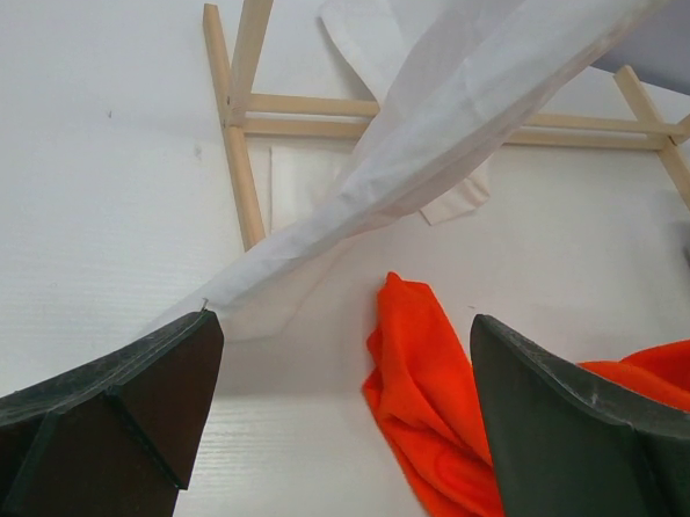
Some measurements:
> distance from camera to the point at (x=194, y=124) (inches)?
17.0 in, roughly.
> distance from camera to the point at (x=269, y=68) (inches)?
19.4 in, roughly.
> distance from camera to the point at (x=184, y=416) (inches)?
4.8 in, roughly.
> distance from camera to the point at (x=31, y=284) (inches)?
12.9 in, roughly.
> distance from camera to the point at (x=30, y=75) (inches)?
15.7 in, roughly.
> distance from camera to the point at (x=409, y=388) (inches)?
13.4 in, roughly.
